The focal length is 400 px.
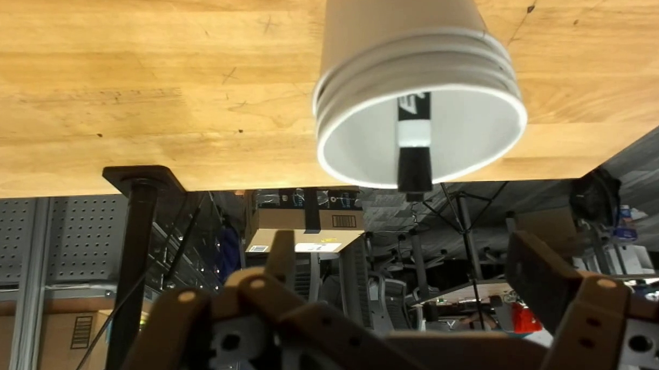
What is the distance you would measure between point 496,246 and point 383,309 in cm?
149.3

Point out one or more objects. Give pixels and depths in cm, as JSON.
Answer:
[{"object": "marker", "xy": [415, 135], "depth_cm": 18.5}]

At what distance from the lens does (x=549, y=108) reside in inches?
15.97

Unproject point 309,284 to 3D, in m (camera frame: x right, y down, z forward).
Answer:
(-0.111, 0.559, 2.213)

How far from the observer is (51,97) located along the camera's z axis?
1.128 feet

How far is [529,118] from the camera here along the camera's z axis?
42.4cm

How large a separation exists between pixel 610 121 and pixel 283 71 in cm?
36.4

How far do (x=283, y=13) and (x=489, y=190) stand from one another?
3.161 m

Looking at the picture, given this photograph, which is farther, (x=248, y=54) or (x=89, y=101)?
(x=89, y=101)

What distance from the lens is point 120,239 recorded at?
3.586 ft

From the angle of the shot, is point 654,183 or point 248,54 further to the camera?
point 654,183

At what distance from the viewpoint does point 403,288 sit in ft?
13.598

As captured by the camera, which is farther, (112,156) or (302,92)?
(112,156)

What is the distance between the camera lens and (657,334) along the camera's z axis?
0.109 meters

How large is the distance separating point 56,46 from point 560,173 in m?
0.601

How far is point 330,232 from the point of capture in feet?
3.984

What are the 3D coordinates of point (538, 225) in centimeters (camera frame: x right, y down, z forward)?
(192.5, 37.7, 366.0)

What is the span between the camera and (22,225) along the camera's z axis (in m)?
1.059
